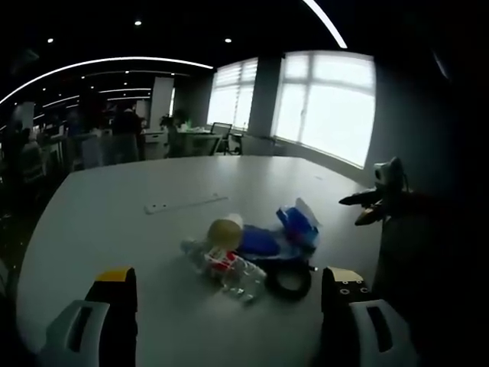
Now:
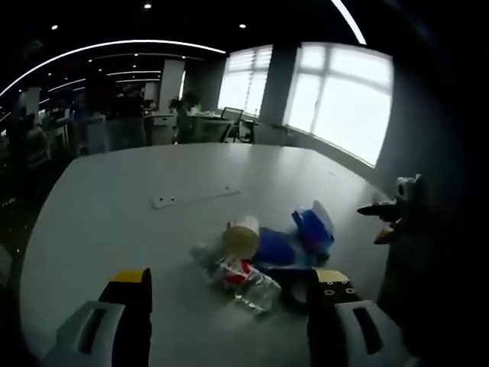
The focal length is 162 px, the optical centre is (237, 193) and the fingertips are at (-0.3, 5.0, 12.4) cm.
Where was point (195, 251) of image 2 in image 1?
[185, 246]
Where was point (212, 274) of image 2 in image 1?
[200, 265]
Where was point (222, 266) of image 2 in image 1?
[208, 255]
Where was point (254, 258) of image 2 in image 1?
[238, 250]
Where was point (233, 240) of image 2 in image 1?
[217, 233]
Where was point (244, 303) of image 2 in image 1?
[232, 291]
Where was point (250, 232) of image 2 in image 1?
[234, 225]
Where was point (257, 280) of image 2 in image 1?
[242, 268]
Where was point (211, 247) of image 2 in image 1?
[199, 241]
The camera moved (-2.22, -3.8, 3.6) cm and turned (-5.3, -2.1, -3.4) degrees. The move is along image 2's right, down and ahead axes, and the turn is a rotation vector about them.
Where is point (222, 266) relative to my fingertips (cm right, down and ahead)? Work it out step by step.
Match in image 1: (208, 255)
Lens distortion: small
With the camera's turn undone = (208, 255) rotated by (5.3, 2.1, 3.4) degrees = (212, 236)
Parallax in y = 236 - 266 = -30 px
Pixels from centre = 236 - 193 = 43 px
Depth = (focal length * move down - pixels from centre * move ahead) / parallax = (162 * (-3.8) - 43 * 3.6) / (-30) = (-615.6 - 154.8) / (-30) = -770.4 / (-30) = 25.7 cm
Right of the camera ~ -2.6 cm
Down from the camera ~ 12.5 cm
From the fingertips = (right, down, depth) - fingertips = (-2.6, 12.5, 25.7) - (-0.3, 5.0, 12.4) = (-2.3, 7.5, 13.3) cm
Is that point where the fingertips would close? no
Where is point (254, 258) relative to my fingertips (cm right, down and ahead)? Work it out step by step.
Match in image 1: (238, 250)
Lens distortion: small
With the camera's turn undone = (238, 250) rotated by (5.3, 2.1, 3.4) degrees = (241, 234)
Parallax in y = 234 - 258 = -24 px
Pixels from centre = 234 - 193 = 41 px
Depth = (focal length * move down - pixels from centre * move ahead) / parallax = (162 * (-3.8) - 41 * 3.6) / (-24) = (-615.6 - 147.6) / (-24) = -763.2 / (-24) = 31.8 cm
Right of the camera ~ 3.4 cm
Down from the camera ~ 13.6 cm
From the fingertips = (right, down, depth) - fingertips = (3.4, 13.6, 31.8) - (-0.3, 5.0, 12.4) = (3.7, 8.6, 19.4) cm
Is that point where the fingertips would close? no
